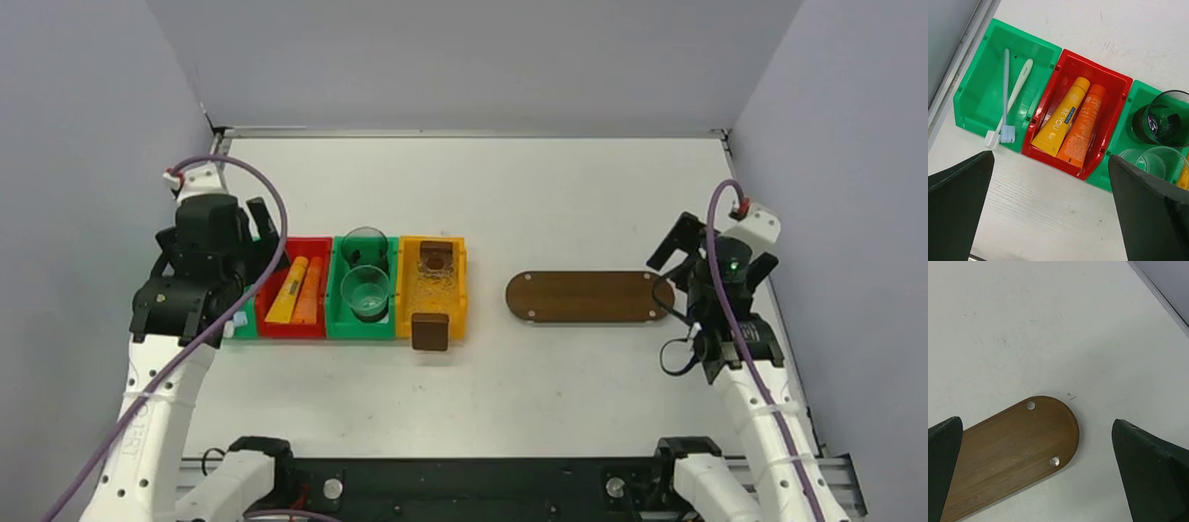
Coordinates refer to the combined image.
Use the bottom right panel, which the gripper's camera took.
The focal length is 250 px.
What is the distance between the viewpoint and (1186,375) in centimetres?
33.8

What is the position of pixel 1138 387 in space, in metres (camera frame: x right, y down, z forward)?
(0.108, -0.006, 0.340)

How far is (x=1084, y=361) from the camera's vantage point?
1.185 ft

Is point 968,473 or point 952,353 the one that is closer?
point 968,473

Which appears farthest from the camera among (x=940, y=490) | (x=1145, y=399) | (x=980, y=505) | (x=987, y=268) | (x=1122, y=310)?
(x=987, y=268)

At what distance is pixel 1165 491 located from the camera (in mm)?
89

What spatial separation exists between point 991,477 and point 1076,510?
11.4 cm

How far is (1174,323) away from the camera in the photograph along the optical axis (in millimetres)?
362

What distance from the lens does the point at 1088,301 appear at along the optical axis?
39.0 centimetres

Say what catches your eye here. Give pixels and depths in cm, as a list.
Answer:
- tray (1011, 458): 30.7 cm

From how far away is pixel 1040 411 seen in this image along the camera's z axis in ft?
1.048

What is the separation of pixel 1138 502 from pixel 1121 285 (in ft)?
1.168

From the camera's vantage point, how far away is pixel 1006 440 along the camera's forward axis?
0.314 metres

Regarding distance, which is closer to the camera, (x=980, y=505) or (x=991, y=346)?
(x=980, y=505)

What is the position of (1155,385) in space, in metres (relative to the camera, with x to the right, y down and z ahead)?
(0.129, -0.008, 0.339)

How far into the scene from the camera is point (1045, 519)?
12.07 inches

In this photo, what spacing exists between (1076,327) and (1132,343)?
8.6cm

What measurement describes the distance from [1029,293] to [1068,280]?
6.6 centimetres
